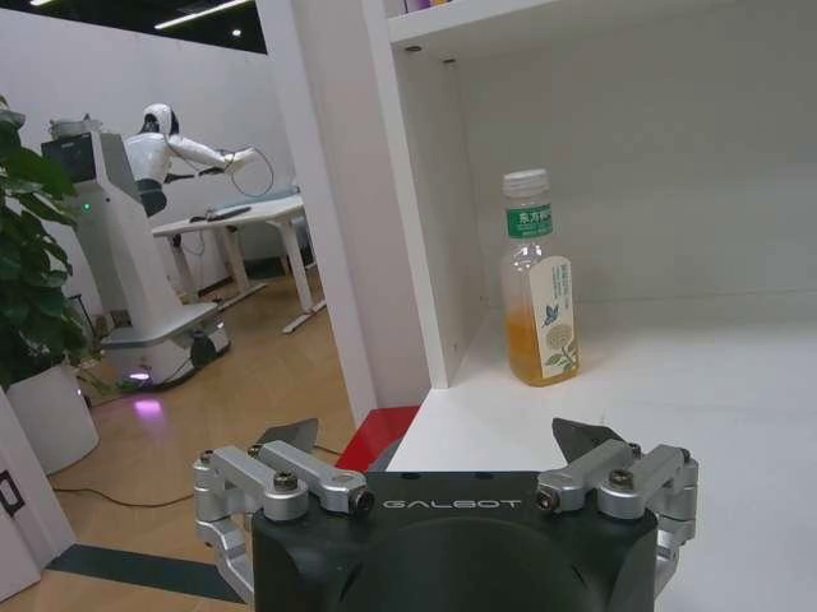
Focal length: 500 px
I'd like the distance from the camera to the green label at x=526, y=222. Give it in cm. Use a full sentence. Along the camera's viewing axis, the green label at x=526, y=222 is 45.3 centimetres out.
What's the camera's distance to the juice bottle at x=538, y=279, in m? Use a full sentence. Measured from the camera, the juice bottle at x=538, y=279 is 0.456 metres away.
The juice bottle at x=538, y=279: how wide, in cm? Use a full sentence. For the juice bottle at x=538, y=279, the width is 6.4 centimetres.
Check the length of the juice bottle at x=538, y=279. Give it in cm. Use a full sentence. The overall length of the juice bottle at x=538, y=279 works out to 20.2 centimetres.
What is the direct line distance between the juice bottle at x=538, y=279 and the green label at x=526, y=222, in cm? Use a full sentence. The direct distance between the juice bottle at x=538, y=279 and the green label at x=526, y=222 works out to 5.3 centimetres.
